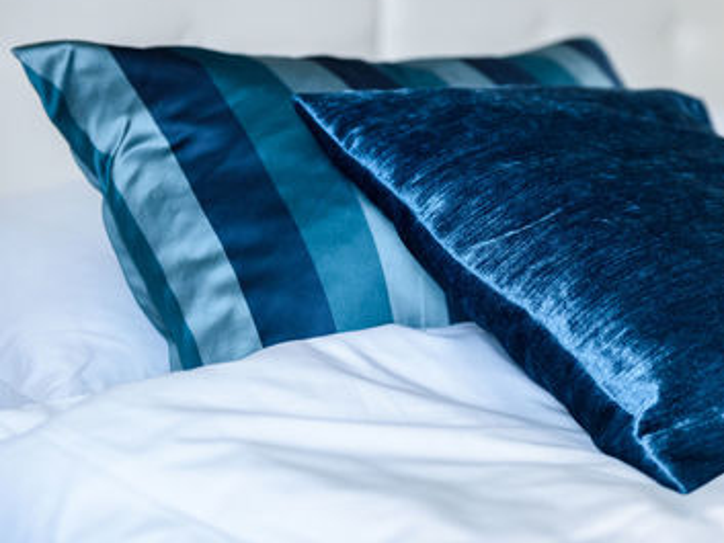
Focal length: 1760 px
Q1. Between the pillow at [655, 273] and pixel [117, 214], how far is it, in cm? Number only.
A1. 43.3

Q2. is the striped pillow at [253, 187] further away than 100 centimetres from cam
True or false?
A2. True.

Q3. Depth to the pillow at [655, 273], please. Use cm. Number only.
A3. 124.9

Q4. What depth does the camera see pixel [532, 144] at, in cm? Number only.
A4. 133.8

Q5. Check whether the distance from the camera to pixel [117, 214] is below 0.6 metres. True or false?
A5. False.

